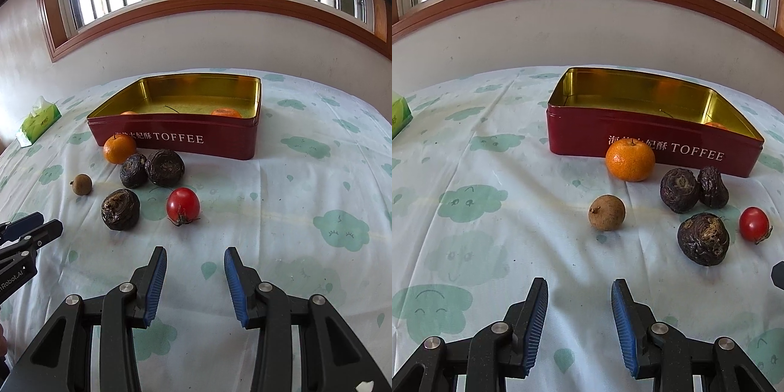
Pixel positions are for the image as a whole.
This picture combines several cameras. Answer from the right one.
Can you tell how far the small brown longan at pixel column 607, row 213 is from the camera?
147 mm
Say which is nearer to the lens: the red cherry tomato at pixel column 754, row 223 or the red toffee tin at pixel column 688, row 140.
the red cherry tomato
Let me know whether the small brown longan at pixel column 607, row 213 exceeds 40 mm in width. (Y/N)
N
